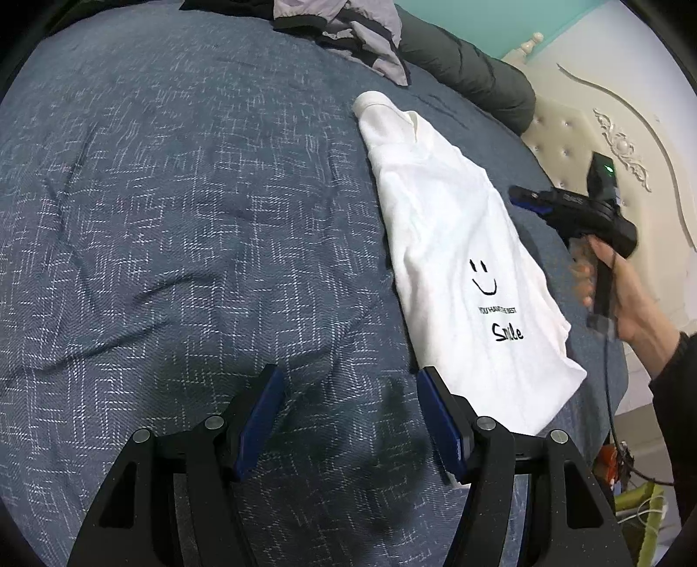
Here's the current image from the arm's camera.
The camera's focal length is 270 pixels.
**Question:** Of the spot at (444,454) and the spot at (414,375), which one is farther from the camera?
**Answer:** the spot at (414,375)

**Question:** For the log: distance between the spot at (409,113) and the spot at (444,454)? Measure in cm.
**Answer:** 31.1 cm

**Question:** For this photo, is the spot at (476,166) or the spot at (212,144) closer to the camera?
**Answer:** the spot at (212,144)

